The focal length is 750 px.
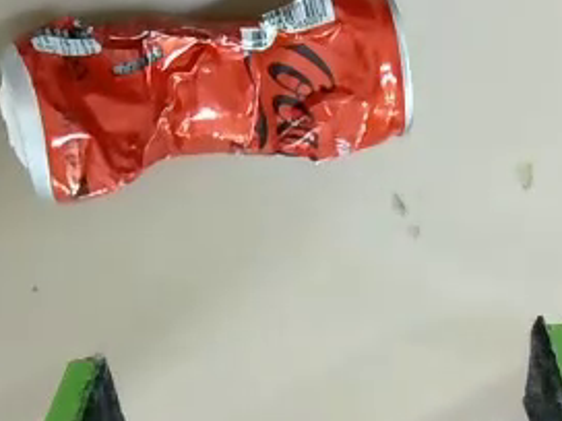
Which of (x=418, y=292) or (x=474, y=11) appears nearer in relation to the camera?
(x=474, y=11)

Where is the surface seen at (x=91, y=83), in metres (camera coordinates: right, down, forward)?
(-0.054, -0.036, 0.208)

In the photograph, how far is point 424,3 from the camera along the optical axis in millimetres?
265

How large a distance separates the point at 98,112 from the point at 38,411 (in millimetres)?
160

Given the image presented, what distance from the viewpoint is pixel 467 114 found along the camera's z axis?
0.290 meters

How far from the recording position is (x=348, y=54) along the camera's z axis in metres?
0.219

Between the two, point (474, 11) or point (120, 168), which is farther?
point (474, 11)

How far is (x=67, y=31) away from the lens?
21.4cm

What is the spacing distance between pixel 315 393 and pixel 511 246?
4.31 inches

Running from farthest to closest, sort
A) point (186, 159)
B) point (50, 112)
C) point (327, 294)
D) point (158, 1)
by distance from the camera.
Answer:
point (327, 294), point (186, 159), point (158, 1), point (50, 112)

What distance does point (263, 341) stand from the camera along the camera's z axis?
0.314 meters

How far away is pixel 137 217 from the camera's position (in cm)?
27.5

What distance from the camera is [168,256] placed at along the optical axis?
0.285m

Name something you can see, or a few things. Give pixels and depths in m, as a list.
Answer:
- crushed red can [205,91]: 0.218 m

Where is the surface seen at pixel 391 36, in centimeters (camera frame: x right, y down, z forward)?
(3.4, -5.2, 21.9)

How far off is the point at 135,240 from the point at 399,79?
118 mm

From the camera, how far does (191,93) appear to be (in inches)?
8.56

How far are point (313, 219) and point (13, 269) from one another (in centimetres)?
11.7
